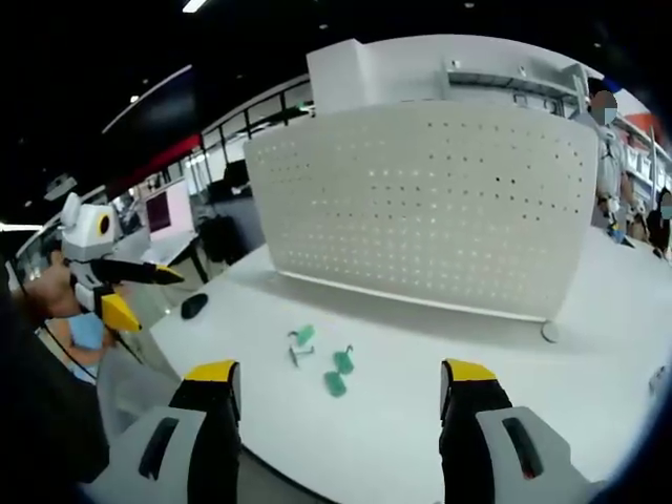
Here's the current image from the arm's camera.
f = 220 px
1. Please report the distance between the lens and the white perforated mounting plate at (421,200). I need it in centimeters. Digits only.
32.9
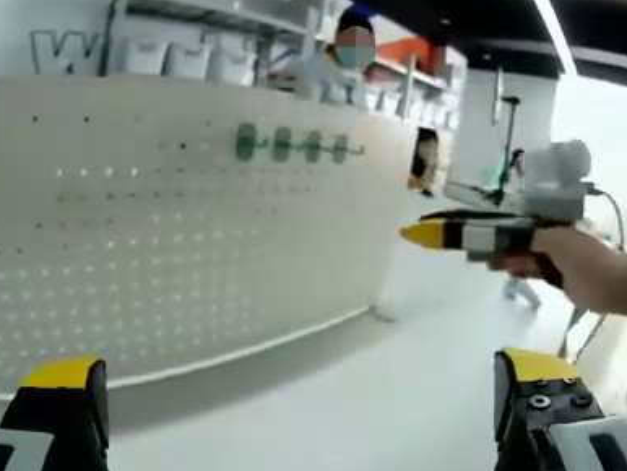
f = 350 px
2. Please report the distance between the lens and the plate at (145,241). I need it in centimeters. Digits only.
33.7
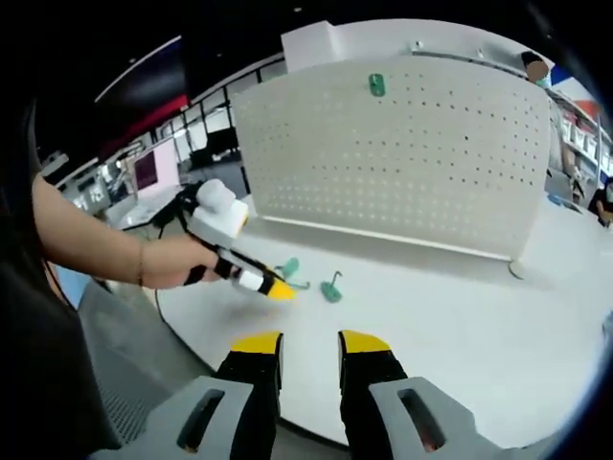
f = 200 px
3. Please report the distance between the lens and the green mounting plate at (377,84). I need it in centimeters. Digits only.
26.1
